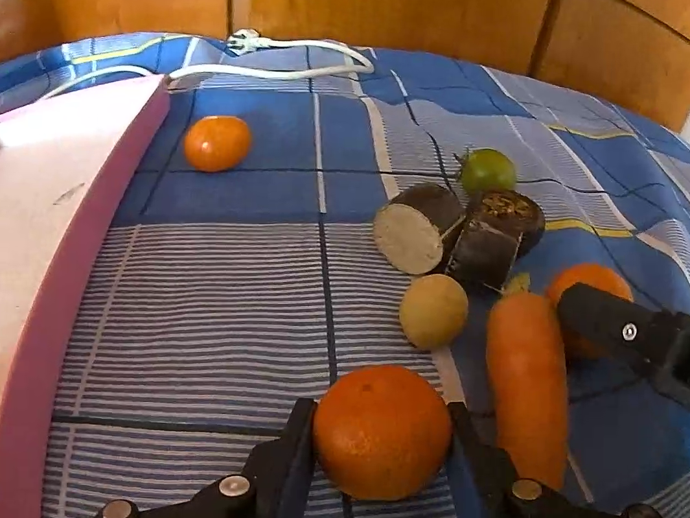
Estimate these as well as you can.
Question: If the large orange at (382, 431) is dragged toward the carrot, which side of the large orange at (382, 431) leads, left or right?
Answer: right

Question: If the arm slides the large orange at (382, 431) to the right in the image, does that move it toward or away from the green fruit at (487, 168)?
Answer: toward

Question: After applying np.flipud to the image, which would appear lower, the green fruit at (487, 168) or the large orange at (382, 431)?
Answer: the green fruit

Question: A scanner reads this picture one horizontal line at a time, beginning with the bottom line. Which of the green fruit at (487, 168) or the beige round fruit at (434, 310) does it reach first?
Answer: the beige round fruit

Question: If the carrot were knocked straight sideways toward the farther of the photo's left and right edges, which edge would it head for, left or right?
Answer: left

